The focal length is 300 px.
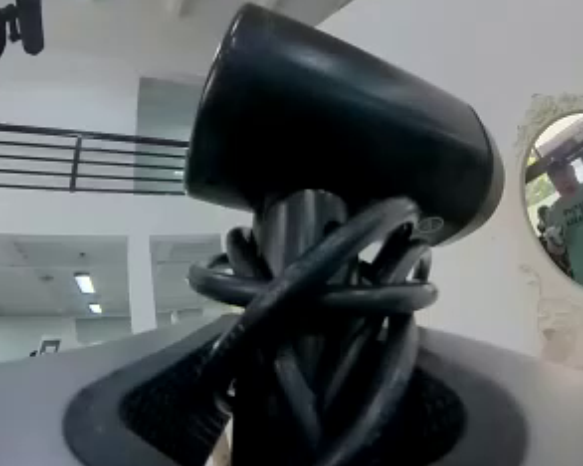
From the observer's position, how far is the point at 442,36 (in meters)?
1.023

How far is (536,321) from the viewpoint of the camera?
0.830m

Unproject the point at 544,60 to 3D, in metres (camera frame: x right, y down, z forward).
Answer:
(0.850, -0.530, 0.716)

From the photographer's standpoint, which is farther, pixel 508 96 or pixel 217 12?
pixel 217 12

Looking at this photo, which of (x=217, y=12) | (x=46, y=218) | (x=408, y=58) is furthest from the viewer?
(x=217, y=12)

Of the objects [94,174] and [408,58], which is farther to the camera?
[94,174]

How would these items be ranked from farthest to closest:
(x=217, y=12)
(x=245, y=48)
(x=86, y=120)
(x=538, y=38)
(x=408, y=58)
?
(x=217, y=12) → (x=86, y=120) → (x=408, y=58) → (x=538, y=38) → (x=245, y=48)

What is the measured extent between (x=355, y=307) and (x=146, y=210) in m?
3.363

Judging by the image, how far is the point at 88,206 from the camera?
276.3 cm

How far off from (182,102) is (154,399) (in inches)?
204.74

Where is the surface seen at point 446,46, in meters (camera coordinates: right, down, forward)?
(0.657, -0.750, 1.015)

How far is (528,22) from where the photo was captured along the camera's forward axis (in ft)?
2.382

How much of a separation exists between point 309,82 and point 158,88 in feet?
17.297

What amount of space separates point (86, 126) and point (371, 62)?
4.496 metres

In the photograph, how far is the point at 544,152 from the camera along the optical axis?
0.794 m

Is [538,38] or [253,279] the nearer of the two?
[253,279]

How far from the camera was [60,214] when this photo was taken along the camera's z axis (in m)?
2.605

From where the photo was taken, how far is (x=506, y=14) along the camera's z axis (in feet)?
2.566

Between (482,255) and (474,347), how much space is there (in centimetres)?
112.0

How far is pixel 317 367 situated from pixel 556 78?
1.160 m

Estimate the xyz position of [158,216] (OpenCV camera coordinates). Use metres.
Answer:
(-1.432, -0.152, 3.094)

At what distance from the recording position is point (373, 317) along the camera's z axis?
0.094 m

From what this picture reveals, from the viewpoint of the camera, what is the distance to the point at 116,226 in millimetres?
2841
